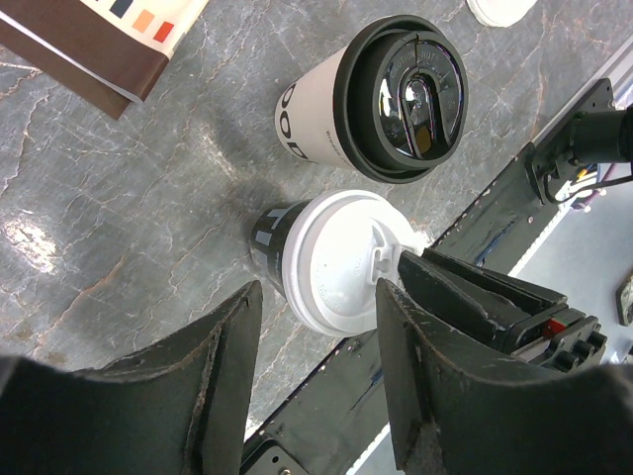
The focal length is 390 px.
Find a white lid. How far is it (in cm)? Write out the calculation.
Position in the image: (346, 241)
Endpoints: (305, 323), (381, 198)
Size in the image = sqrt((381 - 305)^2 + (323 - 198)^2) = 146 px
True size: about 8.3 cm
Depth = focal length * true size / size in the image = 390 * 8.3 / 146 = 22.2 cm
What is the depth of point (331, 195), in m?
0.219
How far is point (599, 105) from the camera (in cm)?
51.5
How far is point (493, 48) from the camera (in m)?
0.407
